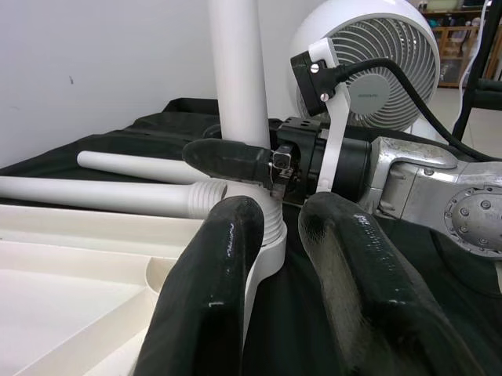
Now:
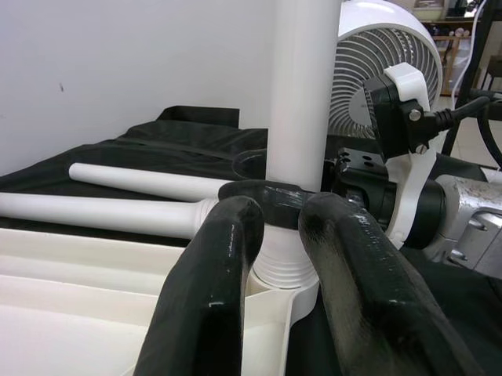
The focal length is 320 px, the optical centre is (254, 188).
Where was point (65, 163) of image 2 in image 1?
[74, 151]
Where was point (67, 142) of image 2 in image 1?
[78, 132]
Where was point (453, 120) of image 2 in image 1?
moved
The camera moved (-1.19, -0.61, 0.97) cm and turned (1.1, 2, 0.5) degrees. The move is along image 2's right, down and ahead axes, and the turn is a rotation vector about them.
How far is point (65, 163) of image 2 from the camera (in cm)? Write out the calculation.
Same point in image 1: (74, 151)
Lens distortion: small
Without the rotation = (74, 151) rotated by (-1.1, -2, -0.5) degrees = (59, 158)
Disparity in x = 59 − 65 = -6 px, too small to triangulate
Depth by eye ≈ 45.6 cm
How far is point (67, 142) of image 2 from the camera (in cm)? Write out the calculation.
Same point in image 1: (78, 132)
Lens distortion: small
Without the rotation = (78, 132) rotated by (-1.1, -2, -0.5) degrees = (63, 139)
Disparity in x = 63 − 67 = -4 px, too small to triangulate
Depth by eye ≈ 55.5 cm
